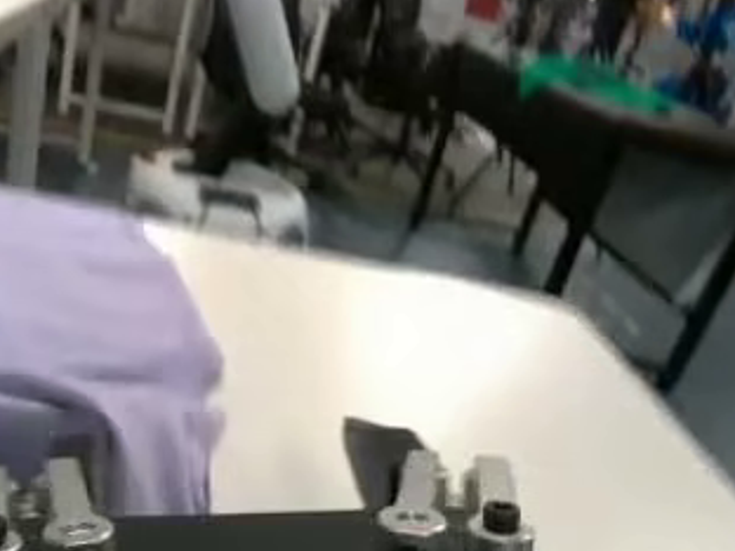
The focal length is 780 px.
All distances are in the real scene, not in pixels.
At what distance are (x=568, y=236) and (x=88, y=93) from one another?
193.5 cm

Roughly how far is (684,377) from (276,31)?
68.08 inches

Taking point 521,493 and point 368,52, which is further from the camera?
point 368,52

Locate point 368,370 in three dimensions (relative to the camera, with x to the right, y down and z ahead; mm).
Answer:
(-1, 53, 432)

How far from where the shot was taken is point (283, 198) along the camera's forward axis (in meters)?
2.346

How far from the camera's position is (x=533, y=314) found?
58.0 centimetres

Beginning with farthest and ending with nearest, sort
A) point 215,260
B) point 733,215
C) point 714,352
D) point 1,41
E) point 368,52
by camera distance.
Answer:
point 368,52
point 714,352
point 733,215
point 1,41
point 215,260

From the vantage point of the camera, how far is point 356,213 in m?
3.331

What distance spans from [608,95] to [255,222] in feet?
3.485

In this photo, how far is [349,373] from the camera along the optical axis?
16.76 inches

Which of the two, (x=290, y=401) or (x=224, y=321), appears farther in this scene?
(x=224, y=321)

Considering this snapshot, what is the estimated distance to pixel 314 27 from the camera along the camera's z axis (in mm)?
3542

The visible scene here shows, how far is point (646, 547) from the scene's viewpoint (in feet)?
1.183

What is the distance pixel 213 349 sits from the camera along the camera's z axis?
39.4 centimetres

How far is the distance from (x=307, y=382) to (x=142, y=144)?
326.6 cm

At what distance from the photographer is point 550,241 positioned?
3706mm

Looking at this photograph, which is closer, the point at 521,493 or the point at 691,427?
the point at 521,493

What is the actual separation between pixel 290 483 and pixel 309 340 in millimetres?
133

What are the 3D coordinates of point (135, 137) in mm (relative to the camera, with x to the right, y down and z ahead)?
(-1075, -636, 3528)

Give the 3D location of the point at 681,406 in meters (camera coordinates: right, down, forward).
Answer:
(0.940, 0.403, 2.521)

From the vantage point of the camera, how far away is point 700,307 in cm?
240.5

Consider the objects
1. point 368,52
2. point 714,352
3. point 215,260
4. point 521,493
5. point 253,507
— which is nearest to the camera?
point 253,507

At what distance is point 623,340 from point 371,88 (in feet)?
5.529
